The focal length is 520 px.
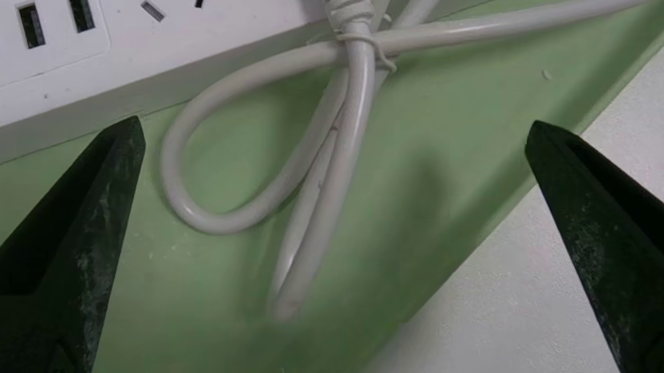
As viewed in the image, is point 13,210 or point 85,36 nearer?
point 85,36

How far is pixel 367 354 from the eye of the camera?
155 millimetres

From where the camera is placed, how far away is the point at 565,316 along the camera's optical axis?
16.3 cm

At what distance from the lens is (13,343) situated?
0.212 feet

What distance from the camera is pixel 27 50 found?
0.422 feet

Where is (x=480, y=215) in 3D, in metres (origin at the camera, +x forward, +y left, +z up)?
(0.160, -0.045, -0.009)

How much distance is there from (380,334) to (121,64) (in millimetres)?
106

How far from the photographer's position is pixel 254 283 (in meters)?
0.157

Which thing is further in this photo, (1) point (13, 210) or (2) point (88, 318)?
(1) point (13, 210)

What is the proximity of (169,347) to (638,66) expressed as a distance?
0.166 metres

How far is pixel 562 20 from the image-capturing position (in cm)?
13.2

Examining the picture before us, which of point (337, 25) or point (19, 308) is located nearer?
point (19, 308)

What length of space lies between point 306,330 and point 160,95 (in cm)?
8.2

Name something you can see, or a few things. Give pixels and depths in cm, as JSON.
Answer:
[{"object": "power strip", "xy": [106, 14], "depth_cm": 13.0}]

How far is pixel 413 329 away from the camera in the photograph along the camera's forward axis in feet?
0.528

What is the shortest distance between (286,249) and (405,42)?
0.216 feet

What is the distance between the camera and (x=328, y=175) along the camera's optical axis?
122 mm

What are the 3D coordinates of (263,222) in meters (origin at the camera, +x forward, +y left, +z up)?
(0.159, 0.021, -0.011)
